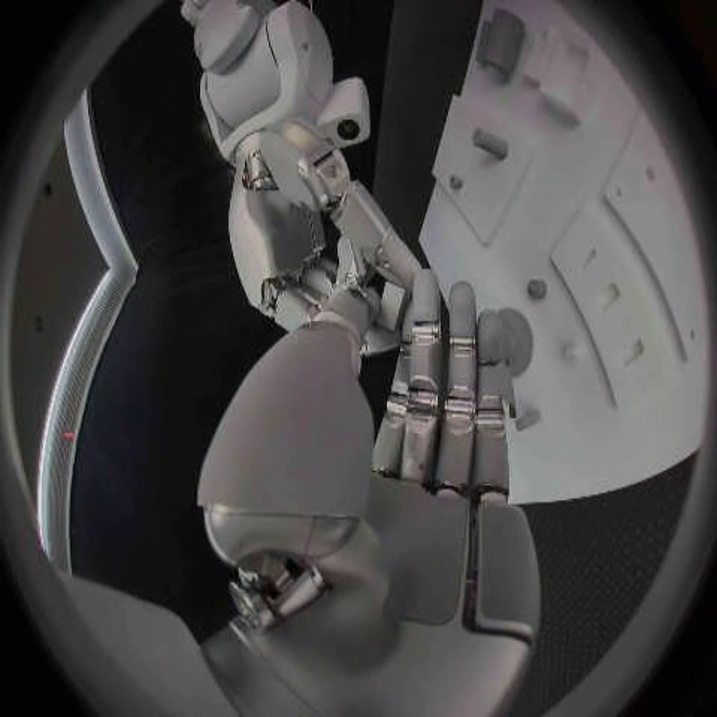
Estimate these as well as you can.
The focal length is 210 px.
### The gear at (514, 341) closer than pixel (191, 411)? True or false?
true

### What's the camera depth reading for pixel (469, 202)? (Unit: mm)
about 193 mm

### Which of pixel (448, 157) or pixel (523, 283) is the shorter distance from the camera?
pixel (523, 283)

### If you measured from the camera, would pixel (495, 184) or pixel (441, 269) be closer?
pixel (495, 184)

